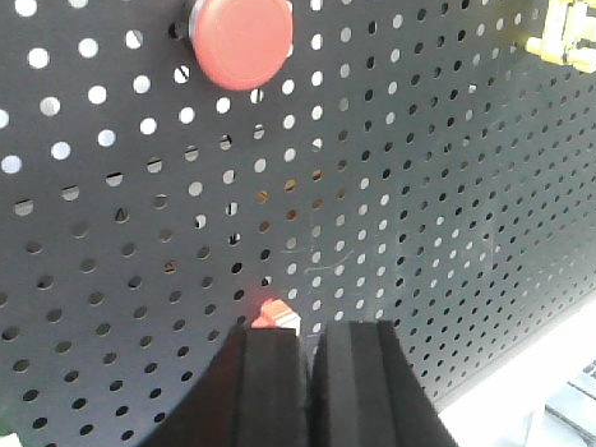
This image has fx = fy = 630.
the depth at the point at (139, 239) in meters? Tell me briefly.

Seen from the camera, the point at (139, 239) lies at a depth of 0.249m.

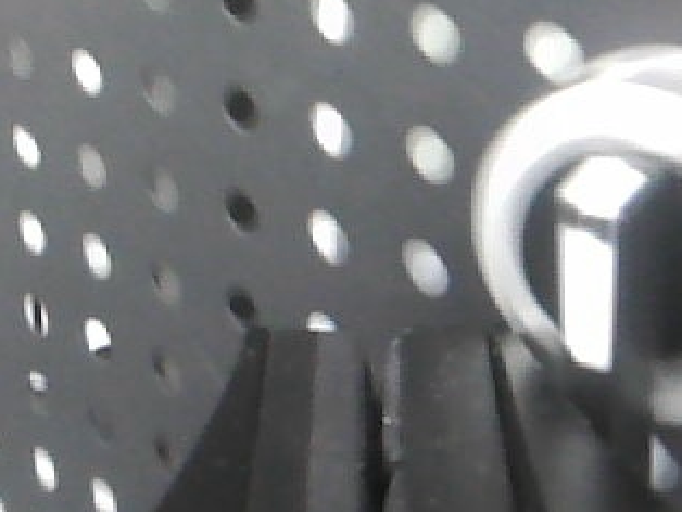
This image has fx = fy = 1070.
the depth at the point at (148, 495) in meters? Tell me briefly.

Seen from the camera, the point at (148, 495) lies at a depth of 0.201m.

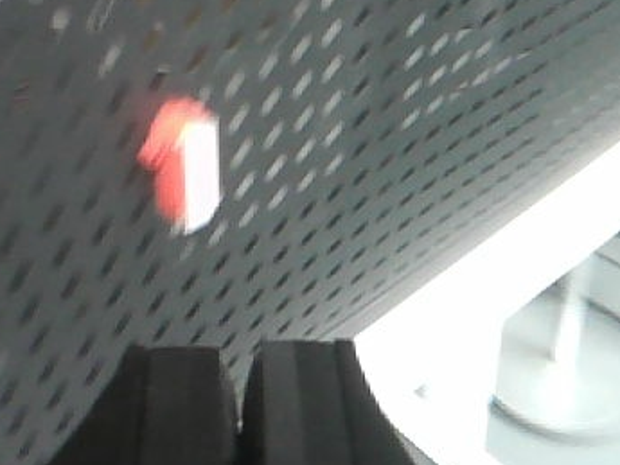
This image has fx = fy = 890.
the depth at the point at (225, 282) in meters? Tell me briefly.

Seen from the camera, the point at (225, 282) lies at a depth of 0.367m.

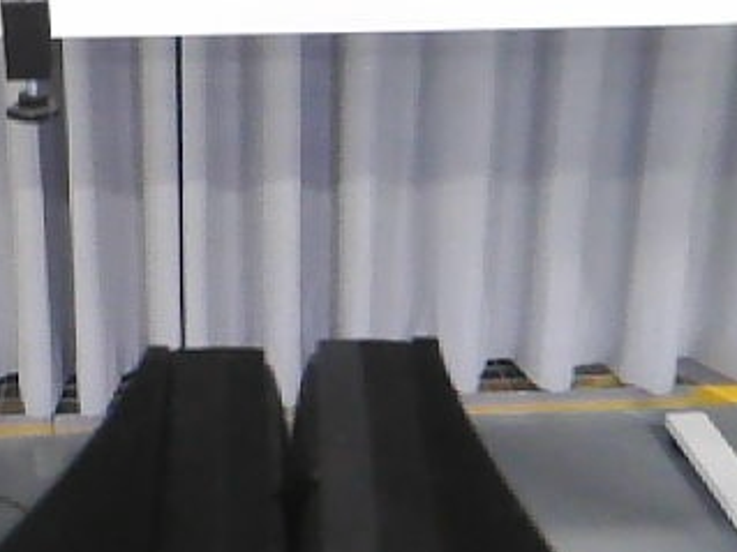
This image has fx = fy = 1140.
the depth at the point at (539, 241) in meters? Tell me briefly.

Seen from the camera, the point at (539, 241) lies at a depth of 1.699m.

